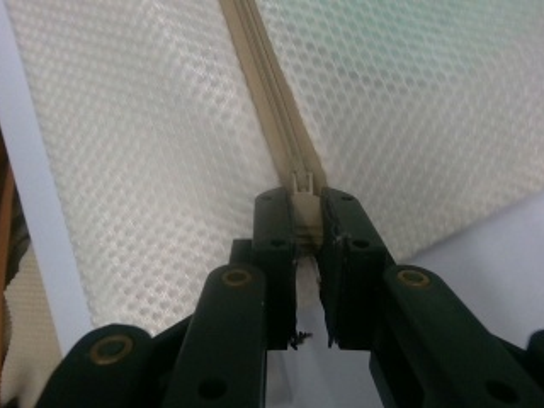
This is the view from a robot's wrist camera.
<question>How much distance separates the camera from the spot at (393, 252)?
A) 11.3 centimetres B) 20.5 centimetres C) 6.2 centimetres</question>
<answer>A) 11.3 centimetres</answer>
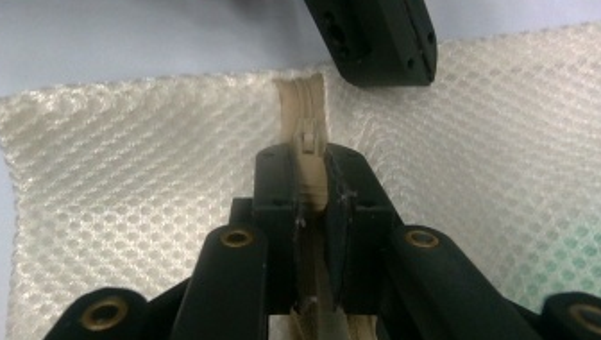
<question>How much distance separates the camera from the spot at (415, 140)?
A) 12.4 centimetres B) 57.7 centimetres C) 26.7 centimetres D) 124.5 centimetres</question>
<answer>A) 12.4 centimetres</answer>
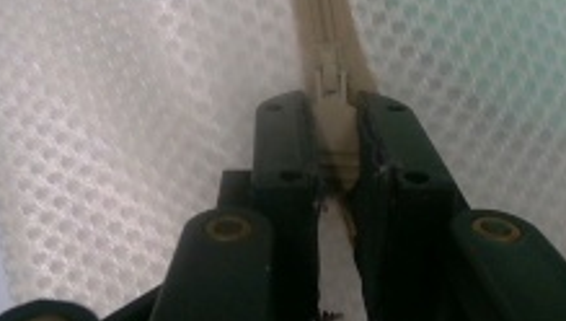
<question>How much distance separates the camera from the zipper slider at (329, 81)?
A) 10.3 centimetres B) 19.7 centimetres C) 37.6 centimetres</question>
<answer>A) 10.3 centimetres</answer>
